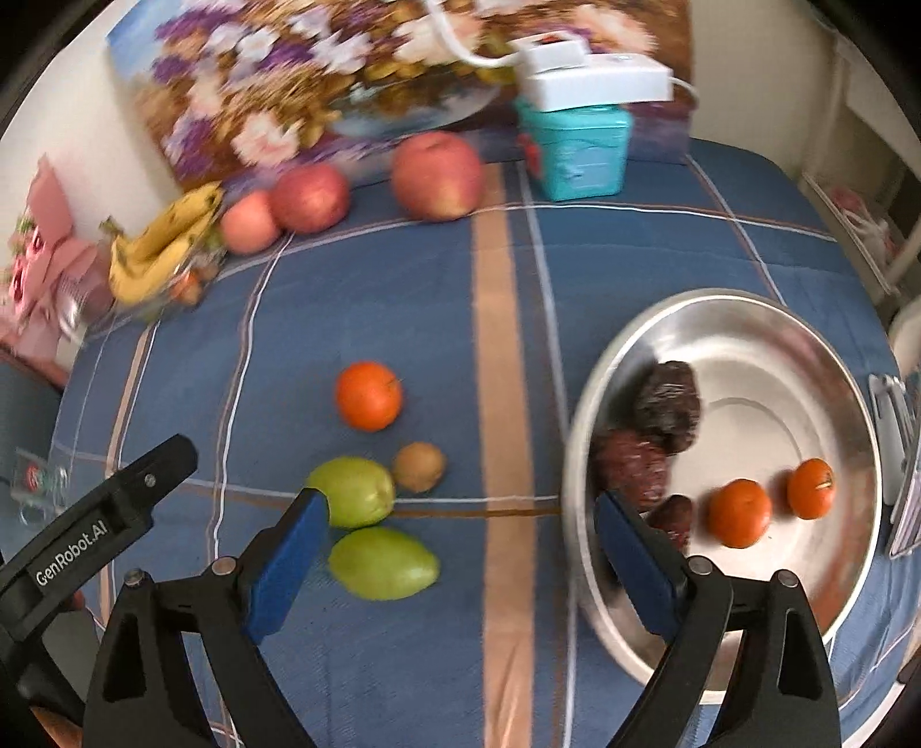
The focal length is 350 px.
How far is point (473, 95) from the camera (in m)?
0.232
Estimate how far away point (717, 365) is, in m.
0.175
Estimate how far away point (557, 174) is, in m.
0.230
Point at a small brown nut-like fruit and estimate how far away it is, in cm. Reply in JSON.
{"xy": [419, 466], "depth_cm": 17.2}
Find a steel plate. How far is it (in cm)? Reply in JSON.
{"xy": [749, 323], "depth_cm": 16.3}
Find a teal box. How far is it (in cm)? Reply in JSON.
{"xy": [576, 151], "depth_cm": 20.6}
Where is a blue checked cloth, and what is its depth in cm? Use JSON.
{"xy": [415, 300], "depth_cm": 23.1}
